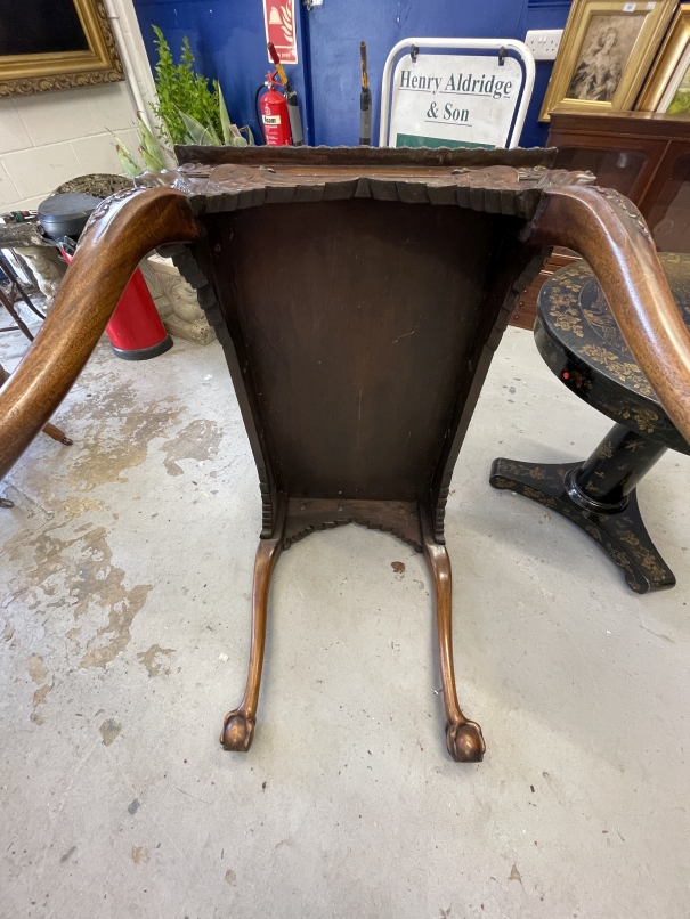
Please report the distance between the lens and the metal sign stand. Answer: 1.74 metres
